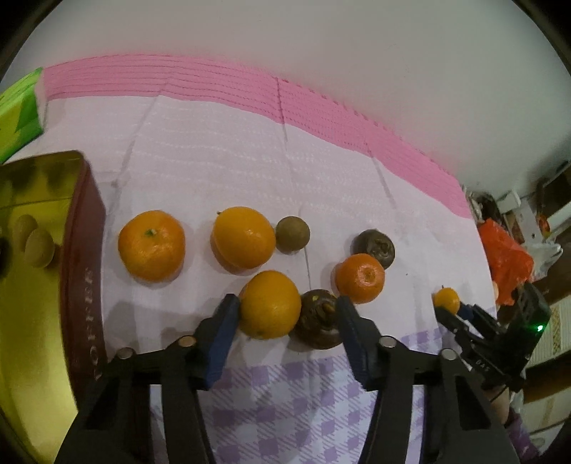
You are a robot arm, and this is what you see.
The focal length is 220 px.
How far away from the viewer does the surface at x=193, y=75 sit (centimetres)? Just the number. Answer: 21.4
Tell me how far it is between the surface at x=188, y=159 and the surface at x=193, y=75. Answer in centimetres. Just the number. Answer: 17.1
how far between the surface at x=288, y=88 and the surface at x=264, y=334
Answer in centimetres. Just the number. Answer: 34.8
